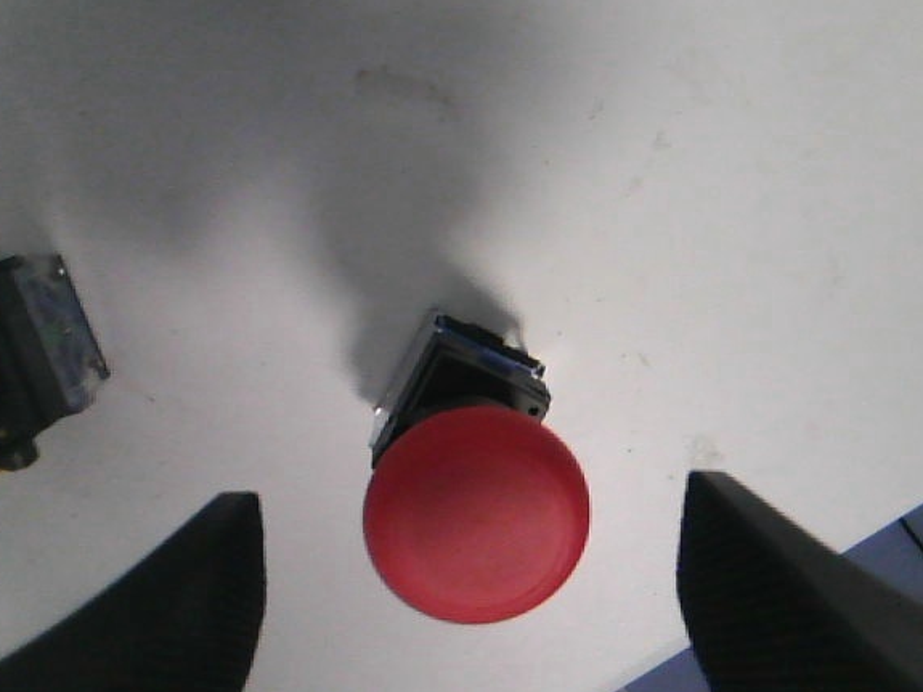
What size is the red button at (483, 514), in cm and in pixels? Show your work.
Real size ≈ 3.8 cm
Opposite edges: (365, 514), (588, 514)
Apparent size = 588 - 365 = 223 px
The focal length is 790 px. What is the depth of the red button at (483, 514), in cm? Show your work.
Depth = focal length · real size / apparent size = 790 · 3.8 / 223 = 13.5 cm
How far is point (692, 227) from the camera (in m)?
0.21
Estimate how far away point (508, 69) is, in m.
0.19
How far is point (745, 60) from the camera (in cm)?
19.8
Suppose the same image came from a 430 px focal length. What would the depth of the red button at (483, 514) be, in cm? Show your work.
Depth = focal length · real size / apparent size = 430 · 3.8 / 223 = 7.3 cm
